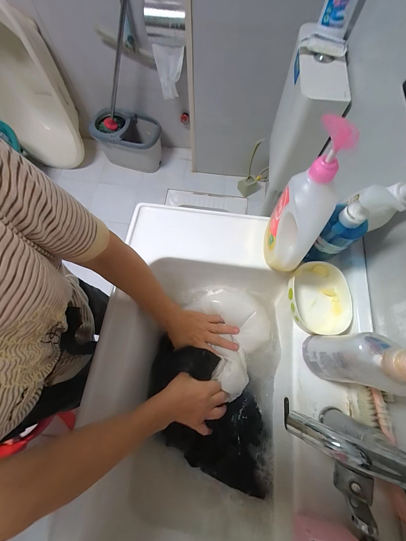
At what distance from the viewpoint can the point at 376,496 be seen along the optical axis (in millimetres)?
323

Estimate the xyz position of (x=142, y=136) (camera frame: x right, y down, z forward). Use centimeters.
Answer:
(-46.0, -101.8, 167.4)

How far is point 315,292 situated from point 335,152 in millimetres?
260

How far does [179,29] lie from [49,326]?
1.477 meters

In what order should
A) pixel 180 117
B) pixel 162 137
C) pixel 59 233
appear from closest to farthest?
pixel 59 233 → pixel 180 117 → pixel 162 137

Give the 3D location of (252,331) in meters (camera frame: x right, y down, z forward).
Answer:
(0.108, 0.133, 0.483)

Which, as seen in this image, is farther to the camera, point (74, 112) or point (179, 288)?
point (74, 112)

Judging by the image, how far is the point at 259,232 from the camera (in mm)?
523

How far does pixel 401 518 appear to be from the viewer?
30.3cm

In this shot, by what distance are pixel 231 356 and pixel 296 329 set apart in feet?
0.489

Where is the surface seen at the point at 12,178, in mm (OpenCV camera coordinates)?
(-172, -83, 200)

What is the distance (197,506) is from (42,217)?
58.3cm

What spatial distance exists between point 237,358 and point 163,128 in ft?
5.589

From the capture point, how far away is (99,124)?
154.1cm

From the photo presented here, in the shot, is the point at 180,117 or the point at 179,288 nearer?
the point at 179,288

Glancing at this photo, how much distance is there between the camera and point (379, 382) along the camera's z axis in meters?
0.281

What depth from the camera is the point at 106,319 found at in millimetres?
432

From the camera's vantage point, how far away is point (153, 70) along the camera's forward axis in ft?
4.213

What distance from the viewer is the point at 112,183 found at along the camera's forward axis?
1715 millimetres

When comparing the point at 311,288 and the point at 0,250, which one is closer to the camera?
the point at 0,250

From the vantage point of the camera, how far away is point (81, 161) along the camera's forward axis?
5.647 feet

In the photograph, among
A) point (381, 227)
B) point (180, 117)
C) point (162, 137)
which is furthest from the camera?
point (162, 137)

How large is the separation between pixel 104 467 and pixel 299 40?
995 mm
